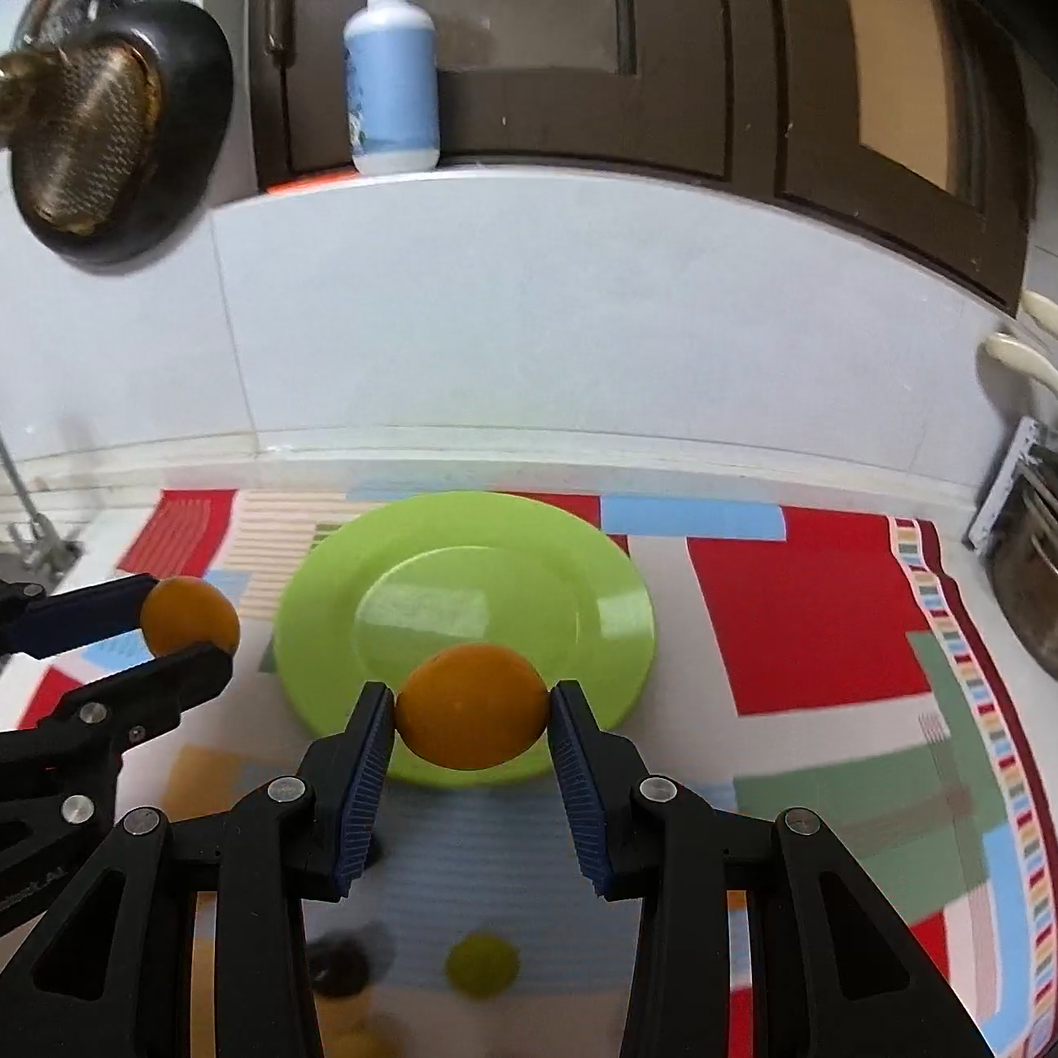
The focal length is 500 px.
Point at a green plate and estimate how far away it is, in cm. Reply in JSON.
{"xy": [424, 574], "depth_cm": 32.2}
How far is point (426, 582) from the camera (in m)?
0.32
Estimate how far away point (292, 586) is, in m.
0.30
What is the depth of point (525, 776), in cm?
20.9
